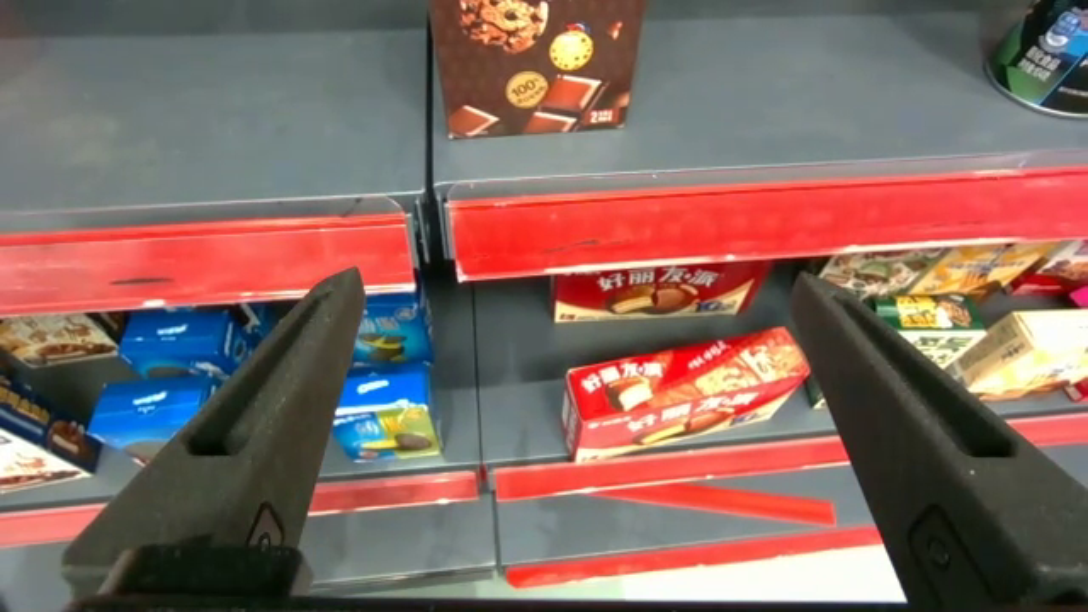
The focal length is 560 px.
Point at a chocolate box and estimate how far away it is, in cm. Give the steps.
Location: (534, 53)
Edges: (439, 68), (633, 68)
Size in pixels = 633 - 439 = 194 px
Actual size ≈ 10.3 cm
Distance = focal length × actual size / size in pixels = 560 × 10.3 / 194 = 29.7 cm
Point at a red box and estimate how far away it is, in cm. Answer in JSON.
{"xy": [648, 400], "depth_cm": 56.0}
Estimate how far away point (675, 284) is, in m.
0.684
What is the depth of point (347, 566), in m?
0.777
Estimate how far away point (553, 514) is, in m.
0.882
